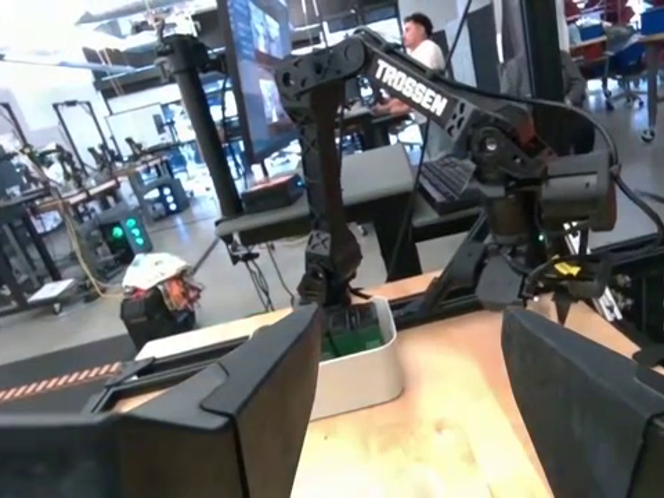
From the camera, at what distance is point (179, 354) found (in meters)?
0.78

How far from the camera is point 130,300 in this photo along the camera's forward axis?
8.834 feet

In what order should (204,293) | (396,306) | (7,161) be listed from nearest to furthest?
(396,306), (204,293), (7,161)

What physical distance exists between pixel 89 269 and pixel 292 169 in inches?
159.69

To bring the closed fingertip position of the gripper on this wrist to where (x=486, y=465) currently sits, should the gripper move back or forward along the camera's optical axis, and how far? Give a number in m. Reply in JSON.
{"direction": "forward", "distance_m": 0.310}

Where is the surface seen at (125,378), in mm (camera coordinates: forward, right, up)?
(746, -330, -208)

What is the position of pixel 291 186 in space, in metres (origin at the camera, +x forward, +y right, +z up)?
(1.027, -0.089, 0.142)

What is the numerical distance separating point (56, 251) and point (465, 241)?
5.03 m

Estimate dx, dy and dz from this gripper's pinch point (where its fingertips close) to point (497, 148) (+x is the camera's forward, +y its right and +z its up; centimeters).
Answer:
(32.3, 14.4, 11.9)

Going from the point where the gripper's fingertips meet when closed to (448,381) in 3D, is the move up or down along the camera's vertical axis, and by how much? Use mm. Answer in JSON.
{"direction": "down", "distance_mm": 145}

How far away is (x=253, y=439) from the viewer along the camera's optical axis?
66 mm

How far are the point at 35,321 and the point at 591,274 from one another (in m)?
4.61

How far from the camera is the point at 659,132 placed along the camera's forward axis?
4171 millimetres

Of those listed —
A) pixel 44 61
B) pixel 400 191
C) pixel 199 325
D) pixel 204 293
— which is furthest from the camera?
pixel 44 61

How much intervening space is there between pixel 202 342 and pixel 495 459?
0.55 metres

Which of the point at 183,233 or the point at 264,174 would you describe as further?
the point at 183,233

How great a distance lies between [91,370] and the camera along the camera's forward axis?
285.4cm

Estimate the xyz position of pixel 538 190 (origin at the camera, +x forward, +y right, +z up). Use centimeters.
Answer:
(43.8, 21.0, 6.0)

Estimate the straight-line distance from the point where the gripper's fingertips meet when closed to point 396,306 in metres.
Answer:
0.62

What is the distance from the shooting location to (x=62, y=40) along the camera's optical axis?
472.1 cm

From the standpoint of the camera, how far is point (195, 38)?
37.72 inches

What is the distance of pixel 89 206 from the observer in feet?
15.88

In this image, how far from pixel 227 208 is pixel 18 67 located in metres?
4.74

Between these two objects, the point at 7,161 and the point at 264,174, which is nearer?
the point at 264,174

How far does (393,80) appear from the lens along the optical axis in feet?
1.60

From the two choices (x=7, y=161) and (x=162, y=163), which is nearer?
(x=7, y=161)

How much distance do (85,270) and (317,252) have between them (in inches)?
171.61
